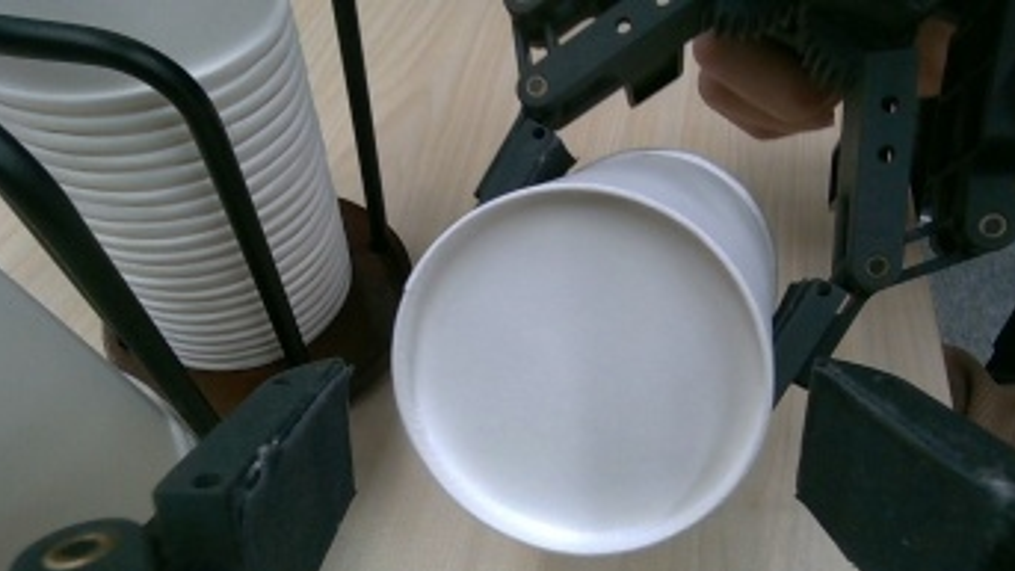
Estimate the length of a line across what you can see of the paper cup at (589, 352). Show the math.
Actual size ≈ 5.7 cm
Endpoints: (395, 352), (770, 352)
Apparent size = 770 − 395 = 375 px
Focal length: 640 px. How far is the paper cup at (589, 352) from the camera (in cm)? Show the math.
Depth = focal length × actual size / apparent size = 640 × 5.7 / 375 = 9.7 cm
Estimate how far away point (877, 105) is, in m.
0.130
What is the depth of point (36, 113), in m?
0.133
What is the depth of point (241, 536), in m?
0.063
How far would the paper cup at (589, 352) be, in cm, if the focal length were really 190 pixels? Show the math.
Depth = focal length × actual size / apparent size = 190 × 5.7 / 375 = 2.9 cm
